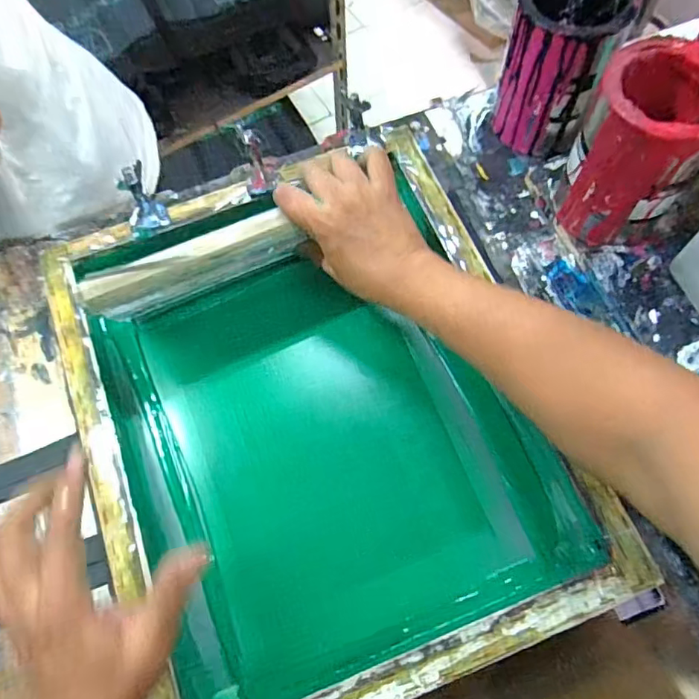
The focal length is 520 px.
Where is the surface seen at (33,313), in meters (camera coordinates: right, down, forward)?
(-0.334, -0.036, 0.572)

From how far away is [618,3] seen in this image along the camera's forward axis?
0.50m

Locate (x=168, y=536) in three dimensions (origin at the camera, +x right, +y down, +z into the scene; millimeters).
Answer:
(-160, 167, 457)

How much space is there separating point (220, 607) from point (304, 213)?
337mm

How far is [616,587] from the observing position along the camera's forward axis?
15.11 inches

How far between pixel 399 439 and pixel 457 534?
3.95 inches

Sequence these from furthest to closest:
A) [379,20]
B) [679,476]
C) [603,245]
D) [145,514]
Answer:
[379,20]
[603,245]
[145,514]
[679,476]

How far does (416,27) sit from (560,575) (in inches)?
79.29

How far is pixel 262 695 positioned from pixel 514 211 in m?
0.53

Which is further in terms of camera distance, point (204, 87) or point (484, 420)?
point (204, 87)

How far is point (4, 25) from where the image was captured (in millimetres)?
594

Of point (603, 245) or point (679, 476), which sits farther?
point (603, 245)

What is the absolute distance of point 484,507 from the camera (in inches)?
17.89

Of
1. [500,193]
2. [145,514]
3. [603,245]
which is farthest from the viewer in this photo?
[500,193]

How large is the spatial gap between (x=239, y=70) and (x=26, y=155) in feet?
2.10

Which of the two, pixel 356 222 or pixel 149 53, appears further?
pixel 149 53

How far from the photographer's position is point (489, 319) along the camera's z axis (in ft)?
1.27

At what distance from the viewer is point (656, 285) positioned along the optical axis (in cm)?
51.6

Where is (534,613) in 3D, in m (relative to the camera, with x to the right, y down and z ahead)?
(0.142, 0.202, 0.380)

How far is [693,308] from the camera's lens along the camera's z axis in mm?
502

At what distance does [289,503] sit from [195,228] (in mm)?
292

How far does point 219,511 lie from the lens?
0.47 meters

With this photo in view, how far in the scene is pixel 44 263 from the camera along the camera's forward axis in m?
0.54
